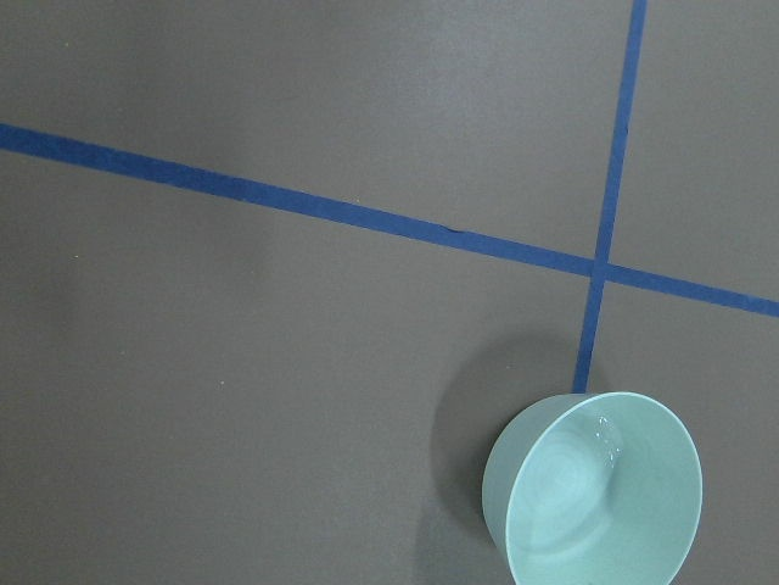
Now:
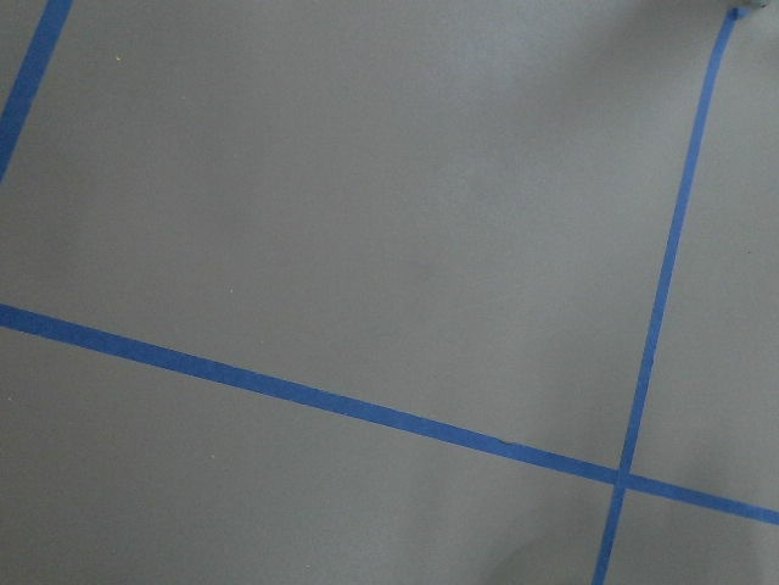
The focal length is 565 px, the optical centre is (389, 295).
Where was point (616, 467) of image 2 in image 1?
[592, 257]
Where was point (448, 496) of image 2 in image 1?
[387, 294]
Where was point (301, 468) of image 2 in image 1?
[193, 266]
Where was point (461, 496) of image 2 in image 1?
[404, 294]
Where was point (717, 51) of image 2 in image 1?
out of view
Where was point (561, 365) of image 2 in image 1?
[514, 132]
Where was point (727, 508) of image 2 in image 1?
[724, 300]
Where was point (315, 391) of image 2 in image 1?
[198, 170]
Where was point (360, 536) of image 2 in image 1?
[282, 345]
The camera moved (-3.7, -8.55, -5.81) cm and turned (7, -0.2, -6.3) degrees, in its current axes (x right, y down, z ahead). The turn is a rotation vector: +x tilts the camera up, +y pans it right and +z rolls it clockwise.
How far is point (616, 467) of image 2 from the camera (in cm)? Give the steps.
Match in image 1: (592, 257)
Lens distortion: small
Without the rotation = (592, 257) rotated by (-7, 0.2, 6.3) degrees = (594, 349)
Shift in y = 349 - 467 = -118 px
Pixels from centre = 349 - 295 = 54 px
Depth = (focal length * move down - pixels from centre * move ahead) / shift = (565 * (-8.55) - 54 * (-5.81)) / (-118) = (-4830.75 - (-313.74)) / (-118) = -4517.01 / (-118) = 38.3 cm
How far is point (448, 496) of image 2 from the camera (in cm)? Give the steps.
Match in image 1: (387, 294)
Lens distortion: small
Without the rotation = (387, 294) rotated by (-7, 0.2, 6.3) degrees = (385, 363)
Shift in y = 363 - 496 = -133 px
Pixels from centre = 363 - 295 = 68 px
Depth = (focal length * move down - pixels from centre * move ahead) / shift = (565 * (-8.55) - 68 * (-5.81)) / (-133) = (-4830.75 - (-395.08)) / (-133) = -4435.67 / (-133) = 33.4 cm
